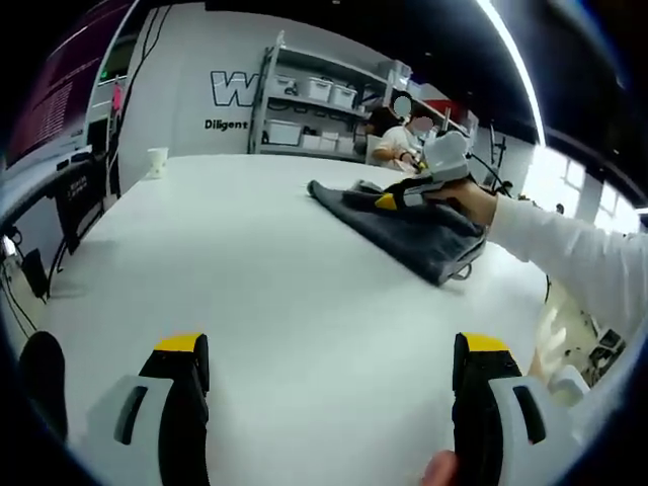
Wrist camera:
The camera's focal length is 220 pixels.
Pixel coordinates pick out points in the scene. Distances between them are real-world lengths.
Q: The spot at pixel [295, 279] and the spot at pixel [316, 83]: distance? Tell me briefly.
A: I get 229.7 cm.
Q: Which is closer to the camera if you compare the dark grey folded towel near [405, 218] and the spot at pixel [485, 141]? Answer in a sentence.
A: The dark grey folded towel near [405, 218] is nearer the lens.
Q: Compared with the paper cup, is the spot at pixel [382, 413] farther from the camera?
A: no
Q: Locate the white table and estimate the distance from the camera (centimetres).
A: [253, 263], 21.9 cm
